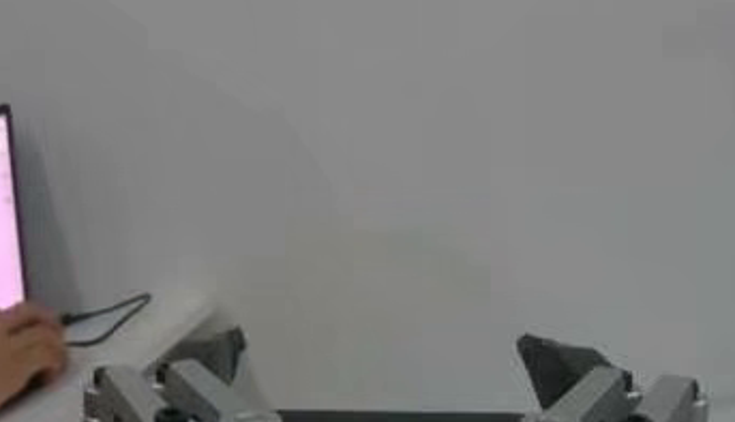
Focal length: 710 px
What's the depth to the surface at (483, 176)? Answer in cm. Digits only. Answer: 68.7
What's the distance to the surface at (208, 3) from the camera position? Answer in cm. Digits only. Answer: 70.6
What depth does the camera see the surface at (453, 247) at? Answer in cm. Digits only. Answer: 70.5
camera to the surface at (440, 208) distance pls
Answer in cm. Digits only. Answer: 70.0
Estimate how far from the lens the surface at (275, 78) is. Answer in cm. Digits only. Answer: 70.7
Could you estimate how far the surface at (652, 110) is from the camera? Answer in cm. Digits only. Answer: 65.0
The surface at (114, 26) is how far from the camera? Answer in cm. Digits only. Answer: 72.8
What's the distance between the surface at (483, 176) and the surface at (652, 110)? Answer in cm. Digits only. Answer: 16.7
